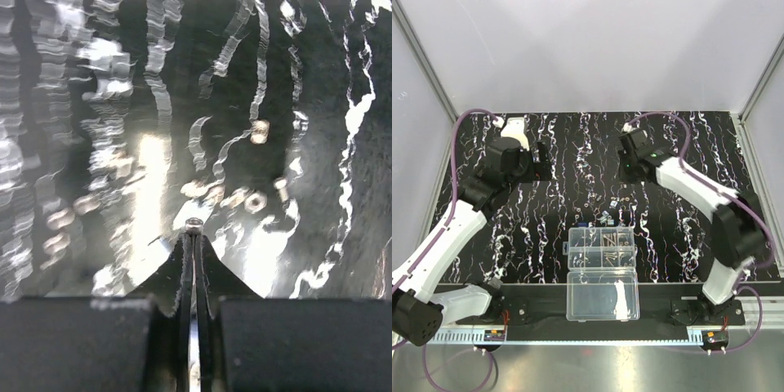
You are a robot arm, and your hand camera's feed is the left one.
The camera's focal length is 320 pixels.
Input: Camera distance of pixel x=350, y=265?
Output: 9.6 in.
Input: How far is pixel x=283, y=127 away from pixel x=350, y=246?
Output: 4.1 in.
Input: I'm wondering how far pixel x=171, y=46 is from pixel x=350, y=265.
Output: 8.4 in.
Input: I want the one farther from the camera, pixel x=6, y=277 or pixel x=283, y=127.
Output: Pixel x=6, y=277.
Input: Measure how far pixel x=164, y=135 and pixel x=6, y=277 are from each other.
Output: 8.6 in.
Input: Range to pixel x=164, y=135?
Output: 9.8 in.
